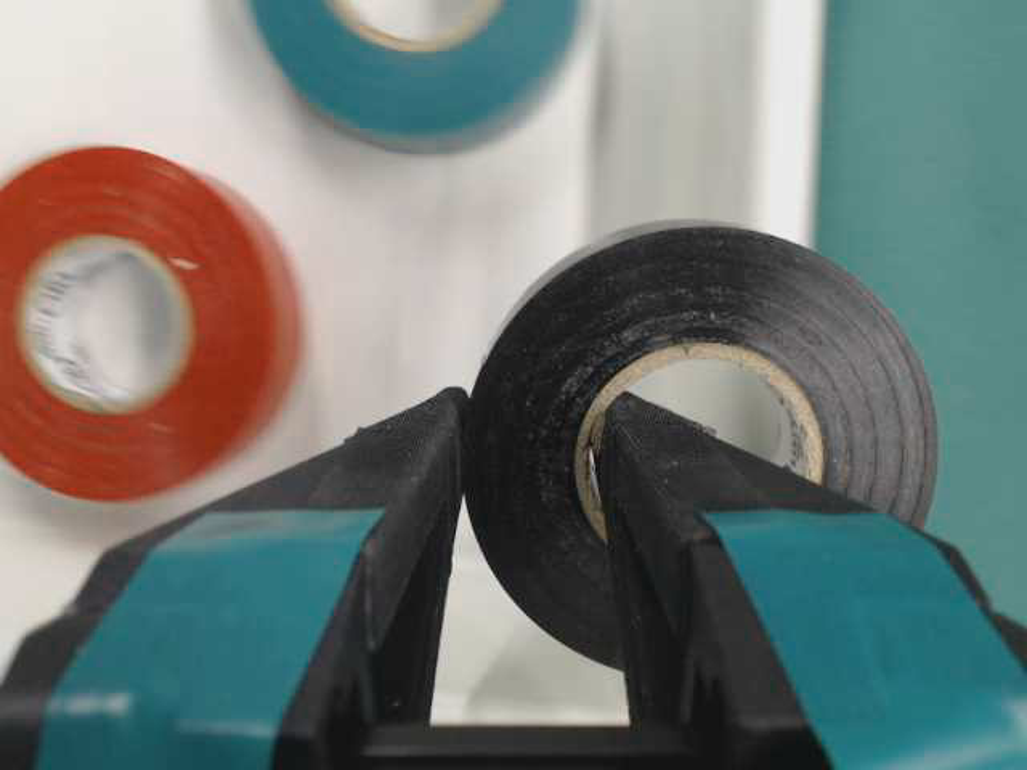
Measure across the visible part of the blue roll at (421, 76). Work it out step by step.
Real size ~ 5.4 cm
Opposite edges: (288, 76), (551, 76)
Apparent size = 551 - 288 = 263 px
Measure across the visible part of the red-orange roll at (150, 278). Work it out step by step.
Real size ~ 7.0 cm
Opposite edges: (150, 154), (150, 493)
Apparent size = 493 - 154 = 339 px
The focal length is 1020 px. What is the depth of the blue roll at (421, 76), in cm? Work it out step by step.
Depth = focal length * real size / apparent size = 1020 * 5.4 / 263 = 20.9 cm
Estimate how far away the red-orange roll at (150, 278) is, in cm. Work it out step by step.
Depth = focal length * real size / apparent size = 1020 * 7.0 / 339 = 21.1 cm
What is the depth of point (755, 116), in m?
0.184
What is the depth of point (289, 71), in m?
0.208
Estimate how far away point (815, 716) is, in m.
0.068
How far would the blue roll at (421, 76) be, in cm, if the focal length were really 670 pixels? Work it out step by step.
Depth = focal length * real size / apparent size = 670 * 5.4 / 263 = 13.8 cm
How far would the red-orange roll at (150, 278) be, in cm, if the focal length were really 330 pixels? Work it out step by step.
Depth = focal length * real size / apparent size = 330 * 7.0 / 339 = 6.8 cm
